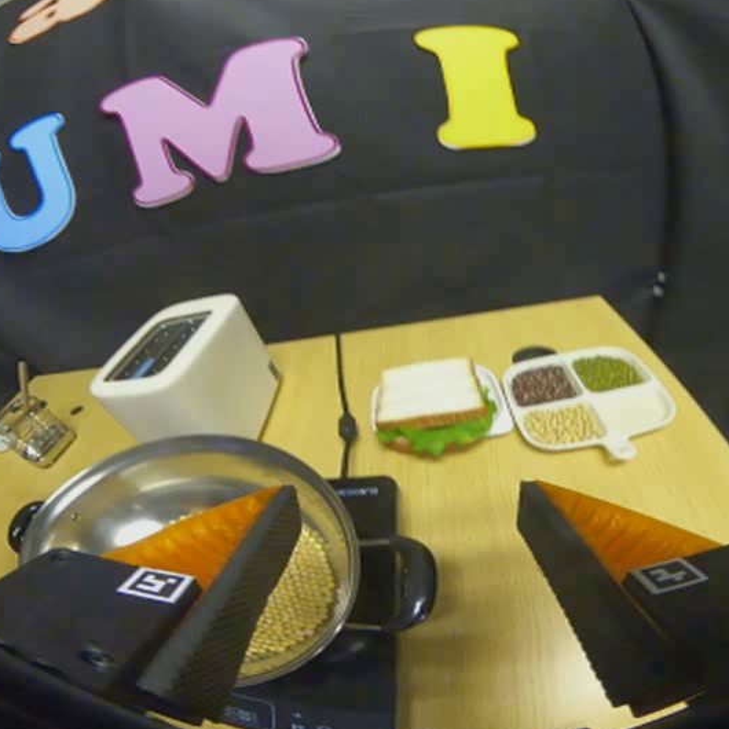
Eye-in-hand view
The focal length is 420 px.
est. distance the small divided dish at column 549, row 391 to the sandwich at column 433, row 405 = 127mm.
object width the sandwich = 108mm.
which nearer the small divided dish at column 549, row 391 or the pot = The pot.
